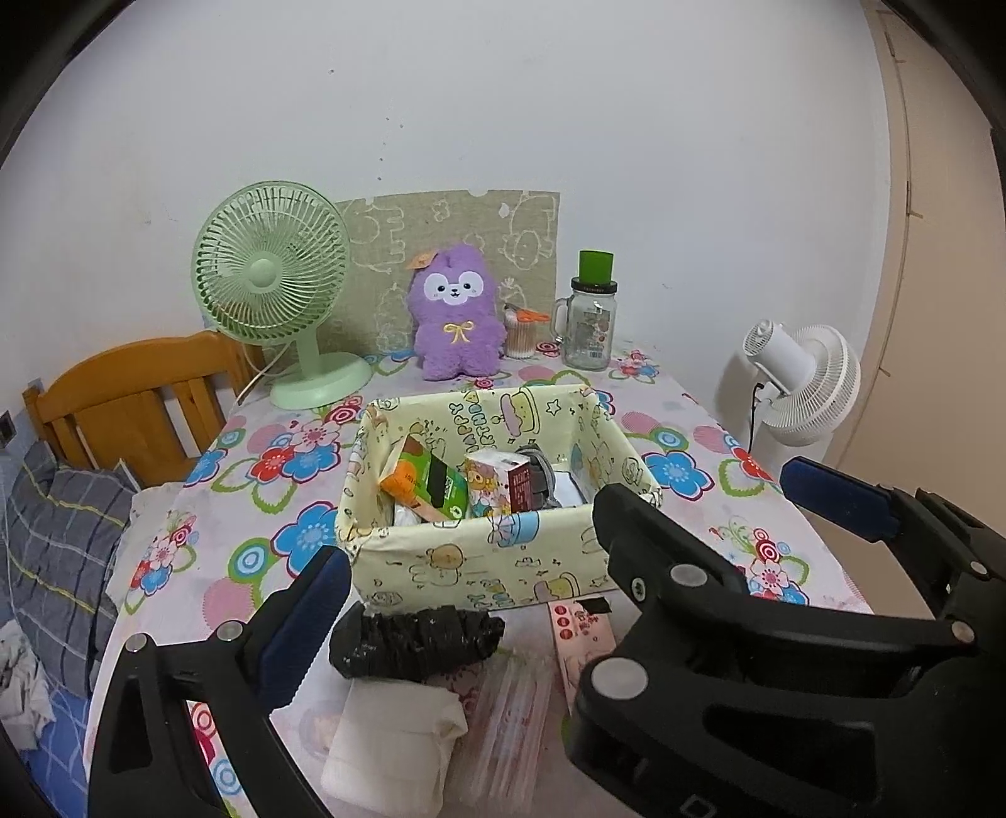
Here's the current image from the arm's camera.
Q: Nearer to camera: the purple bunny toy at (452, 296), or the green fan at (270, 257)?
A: green fan
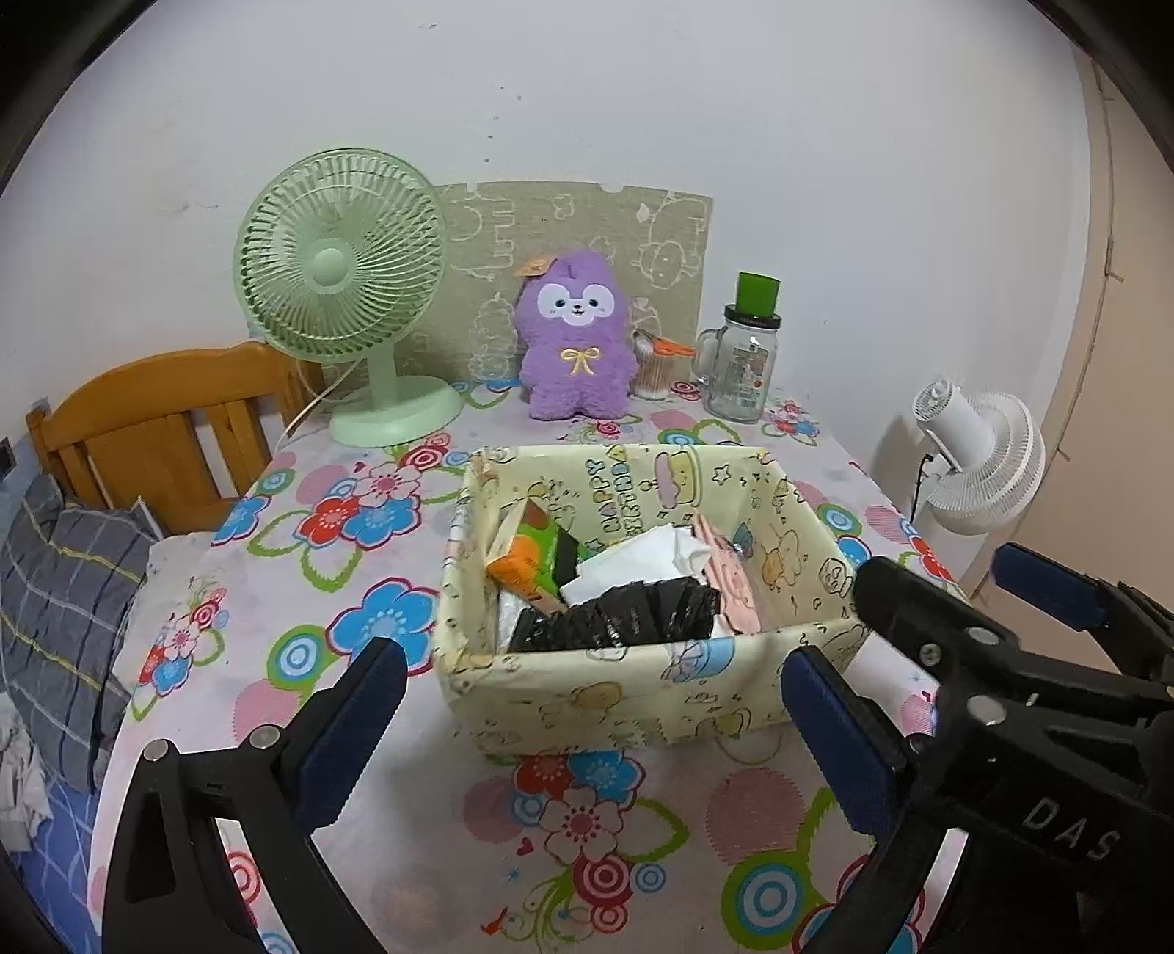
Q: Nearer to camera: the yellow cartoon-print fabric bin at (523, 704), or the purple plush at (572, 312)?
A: yellow cartoon-print fabric bin
